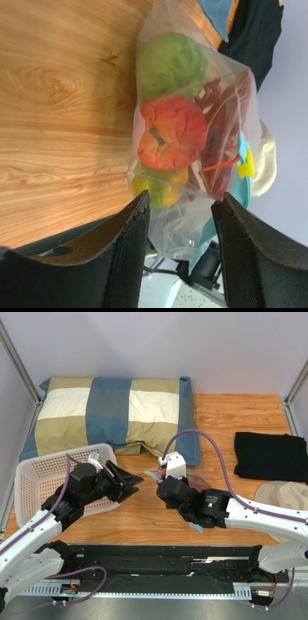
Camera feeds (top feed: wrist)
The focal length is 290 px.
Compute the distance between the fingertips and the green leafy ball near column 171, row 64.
127 mm
